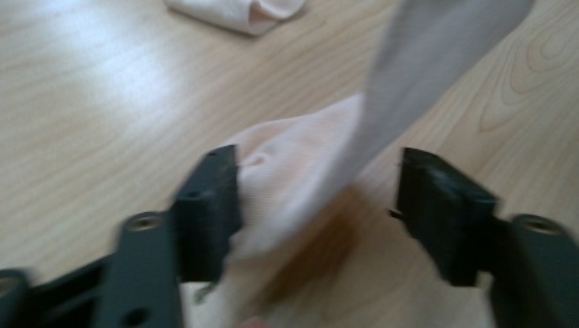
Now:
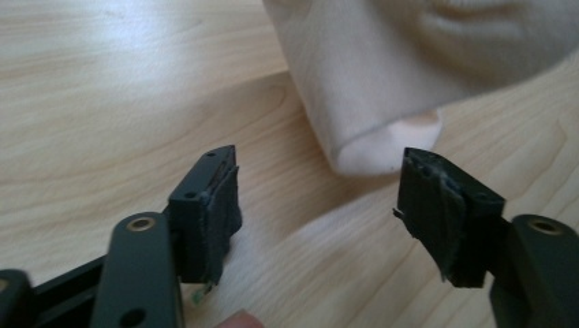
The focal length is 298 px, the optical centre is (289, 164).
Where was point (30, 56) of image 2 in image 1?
[39, 15]
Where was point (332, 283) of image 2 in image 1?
[229, 71]
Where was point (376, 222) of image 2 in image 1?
[259, 44]
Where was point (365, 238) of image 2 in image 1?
[251, 51]
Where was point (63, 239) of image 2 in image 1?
[76, 77]
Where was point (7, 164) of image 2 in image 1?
[41, 57]
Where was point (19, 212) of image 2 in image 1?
[52, 72]
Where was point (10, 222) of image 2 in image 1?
[48, 75]
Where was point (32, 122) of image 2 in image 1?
[48, 40]
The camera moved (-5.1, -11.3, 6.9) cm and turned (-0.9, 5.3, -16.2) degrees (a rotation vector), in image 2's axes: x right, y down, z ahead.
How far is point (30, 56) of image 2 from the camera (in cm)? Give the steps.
In image 1: (39, 15)
Lens distortion: small
Corrected for the turn = (39, 15) rotated by (0.9, -5.3, 16.2) degrees = (45, -77)
Disparity in y = -77 - 56 = -133 px
Pixels from centre = -77 - 164 = -241 px
Depth = (focal length · move down - pixels from centre · move ahead) / disparity = (298 · (-11.3) - (-241) · 6.9) / (-133) = (-3367.4 - (-1662.9)) / (-133) = -1704.5 / (-133) = 12.8 cm
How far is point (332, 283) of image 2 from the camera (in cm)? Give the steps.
In image 1: (229, 71)
Lens distortion: small
Corrected for the turn = (229, 71) rotated by (0.9, -5.3, 16.2) degrees = (230, 47)
Disparity in y = 47 - 283 = -236 px
Pixels from centre = 47 - 164 = -117 px
Depth = (focal length · move down - pixels from centre · move ahead) / disparity = (298 · (-11.3) - (-117) · 6.9) / (-236) = (-3367.4 - (-807.3)) / (-236) = -2560.1 / (-236) = 10.8 cm
